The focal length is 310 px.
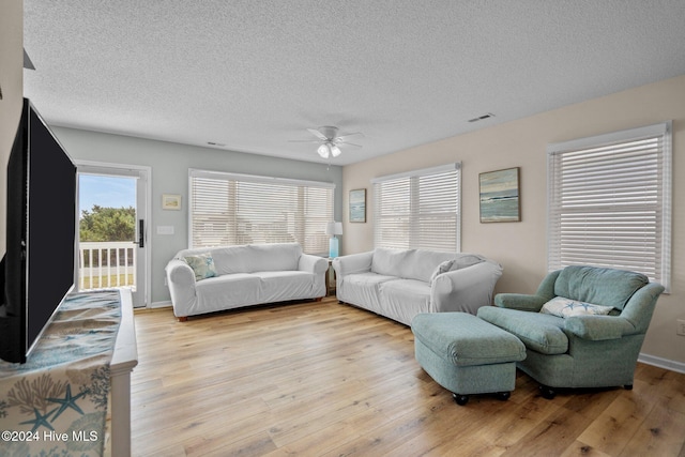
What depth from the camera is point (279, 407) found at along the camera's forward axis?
2.12 metres

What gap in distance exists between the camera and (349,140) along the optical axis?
461cm

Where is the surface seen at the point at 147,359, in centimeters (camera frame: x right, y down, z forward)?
(-176, 118, 284)

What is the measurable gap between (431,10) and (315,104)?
5.27ft

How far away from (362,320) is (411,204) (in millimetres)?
2060

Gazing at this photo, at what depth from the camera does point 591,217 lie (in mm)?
3146

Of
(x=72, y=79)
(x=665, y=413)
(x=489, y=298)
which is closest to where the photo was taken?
(x=665, y=413)

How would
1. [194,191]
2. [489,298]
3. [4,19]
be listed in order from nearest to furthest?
[4,19] < [489,298] < [194,191]

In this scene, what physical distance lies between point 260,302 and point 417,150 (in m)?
3.35

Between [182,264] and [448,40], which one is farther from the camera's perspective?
[182,264]

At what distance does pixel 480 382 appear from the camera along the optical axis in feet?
7.08

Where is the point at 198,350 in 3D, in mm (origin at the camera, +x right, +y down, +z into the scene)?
(-1404, 1190, 3070)

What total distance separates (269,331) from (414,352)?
1662mm

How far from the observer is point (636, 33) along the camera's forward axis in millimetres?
2049

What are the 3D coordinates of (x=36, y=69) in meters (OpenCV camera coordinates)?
(-2.42, -1.27, 2.50)

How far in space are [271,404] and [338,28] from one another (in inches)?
99.6

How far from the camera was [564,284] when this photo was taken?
2875 millimetres

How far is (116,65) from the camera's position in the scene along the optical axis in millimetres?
2473

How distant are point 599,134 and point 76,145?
6040mm

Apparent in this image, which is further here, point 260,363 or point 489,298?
point 489,298

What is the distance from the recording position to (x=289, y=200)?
19.3ft

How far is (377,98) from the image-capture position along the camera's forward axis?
3107 mm
